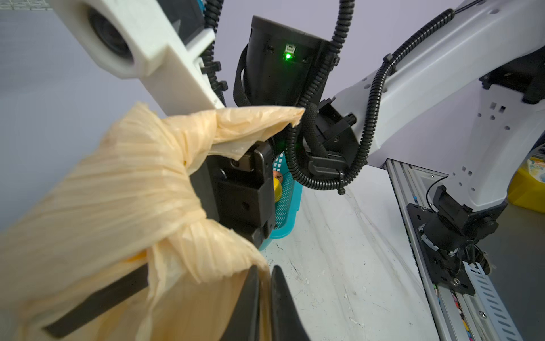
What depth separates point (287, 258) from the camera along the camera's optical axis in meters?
0.358

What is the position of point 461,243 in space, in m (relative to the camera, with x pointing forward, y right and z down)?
(0.388, 0.393, 0.144)

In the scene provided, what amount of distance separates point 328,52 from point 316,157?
77 mm

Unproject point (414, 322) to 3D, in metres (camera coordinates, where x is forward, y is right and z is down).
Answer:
(0.308, 0.235, 0.232)

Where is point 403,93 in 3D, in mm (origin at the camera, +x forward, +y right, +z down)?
(172, 122, -62)

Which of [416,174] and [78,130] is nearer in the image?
[78,130]

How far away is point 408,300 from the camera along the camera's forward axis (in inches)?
13.06

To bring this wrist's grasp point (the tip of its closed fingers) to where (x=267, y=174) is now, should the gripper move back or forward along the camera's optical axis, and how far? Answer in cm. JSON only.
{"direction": "forward", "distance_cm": 2.2}

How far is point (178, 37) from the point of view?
84 millimetres

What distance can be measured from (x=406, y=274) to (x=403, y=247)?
0.062 metres

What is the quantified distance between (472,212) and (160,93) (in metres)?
0.464

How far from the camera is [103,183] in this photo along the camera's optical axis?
0.063m

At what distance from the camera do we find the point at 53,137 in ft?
1.195

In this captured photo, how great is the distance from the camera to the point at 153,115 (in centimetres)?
7.2

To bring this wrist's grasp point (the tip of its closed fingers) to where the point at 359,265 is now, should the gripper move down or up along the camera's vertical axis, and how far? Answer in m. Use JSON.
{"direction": "down", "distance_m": 0.124}

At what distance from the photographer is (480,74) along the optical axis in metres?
0.174

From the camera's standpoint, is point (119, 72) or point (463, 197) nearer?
point (119, 72)

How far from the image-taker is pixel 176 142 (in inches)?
2.97

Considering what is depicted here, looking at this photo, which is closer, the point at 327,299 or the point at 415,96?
the point at 415,96

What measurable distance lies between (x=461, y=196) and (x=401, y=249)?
0.152 metres

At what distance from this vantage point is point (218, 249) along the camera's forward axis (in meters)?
0.076

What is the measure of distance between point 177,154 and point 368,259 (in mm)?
422

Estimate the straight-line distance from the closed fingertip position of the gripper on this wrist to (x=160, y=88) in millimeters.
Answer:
105

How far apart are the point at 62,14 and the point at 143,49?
0.032 meters

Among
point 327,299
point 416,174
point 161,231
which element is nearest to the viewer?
point 161,231

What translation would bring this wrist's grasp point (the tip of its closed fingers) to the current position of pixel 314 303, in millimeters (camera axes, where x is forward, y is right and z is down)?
(214, 77, 153)

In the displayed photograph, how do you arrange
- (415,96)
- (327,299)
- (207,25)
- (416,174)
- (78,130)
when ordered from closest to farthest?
(207,25) → (415,96) → (327,299) → (78,130) → (416,174)
